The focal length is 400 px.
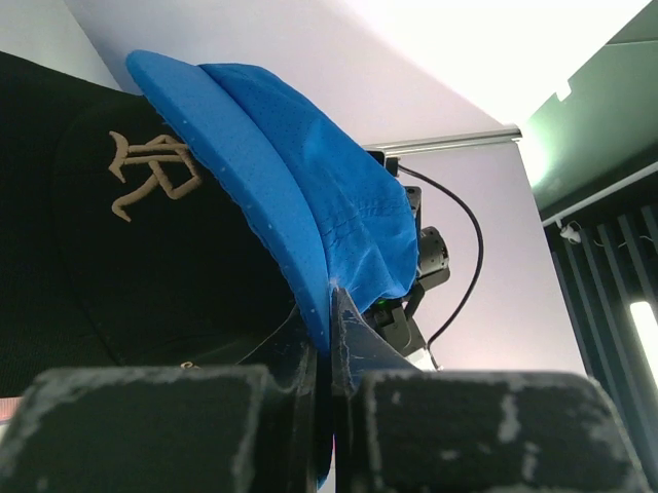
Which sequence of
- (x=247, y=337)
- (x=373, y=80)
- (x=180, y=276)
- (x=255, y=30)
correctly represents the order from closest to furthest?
(x=180, y=276)
(x=247, y=337)
(x=255, y=30)
(x=373, y=80)

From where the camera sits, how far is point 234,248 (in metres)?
0.193

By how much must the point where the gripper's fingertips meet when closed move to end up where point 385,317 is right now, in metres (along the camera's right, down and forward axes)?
(0.065, 0.065, 0.327)

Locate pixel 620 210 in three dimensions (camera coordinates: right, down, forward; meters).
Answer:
(1.561, -0.202, 2.142)

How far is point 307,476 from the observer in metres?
0.068

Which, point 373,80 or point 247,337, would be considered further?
point 373,80

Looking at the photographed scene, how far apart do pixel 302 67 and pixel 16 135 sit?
2.052 feet

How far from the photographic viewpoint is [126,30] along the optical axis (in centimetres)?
57.7

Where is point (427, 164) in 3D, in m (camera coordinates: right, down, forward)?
(0.258, -0.224, 1.086)

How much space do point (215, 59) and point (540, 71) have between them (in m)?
0.682

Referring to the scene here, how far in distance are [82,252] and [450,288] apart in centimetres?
94.3

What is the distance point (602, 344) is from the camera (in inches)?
95.10

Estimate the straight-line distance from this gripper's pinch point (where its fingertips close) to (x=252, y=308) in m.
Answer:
0.072

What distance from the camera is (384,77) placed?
2.595ft

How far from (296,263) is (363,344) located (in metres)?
0.026

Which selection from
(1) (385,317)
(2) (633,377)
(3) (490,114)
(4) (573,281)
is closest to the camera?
(1) (385,317)

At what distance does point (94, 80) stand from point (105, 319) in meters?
0.492

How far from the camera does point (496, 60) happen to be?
0.800 m

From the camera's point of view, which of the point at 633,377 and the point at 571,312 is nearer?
the point at 633,377

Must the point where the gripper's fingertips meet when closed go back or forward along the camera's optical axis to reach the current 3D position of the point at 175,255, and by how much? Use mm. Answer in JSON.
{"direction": "forward", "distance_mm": 33}

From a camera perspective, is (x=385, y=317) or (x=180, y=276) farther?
(x=385, y=317)

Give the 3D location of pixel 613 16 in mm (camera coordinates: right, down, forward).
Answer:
(522, -428, 736)

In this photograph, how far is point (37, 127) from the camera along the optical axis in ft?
0.572

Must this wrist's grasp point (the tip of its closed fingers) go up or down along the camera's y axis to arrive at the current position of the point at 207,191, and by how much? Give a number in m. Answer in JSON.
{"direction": "up", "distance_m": 0.044}

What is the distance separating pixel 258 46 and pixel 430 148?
1.892 ft

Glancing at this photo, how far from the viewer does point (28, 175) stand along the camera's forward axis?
6.46 inches

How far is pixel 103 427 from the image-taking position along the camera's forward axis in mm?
31
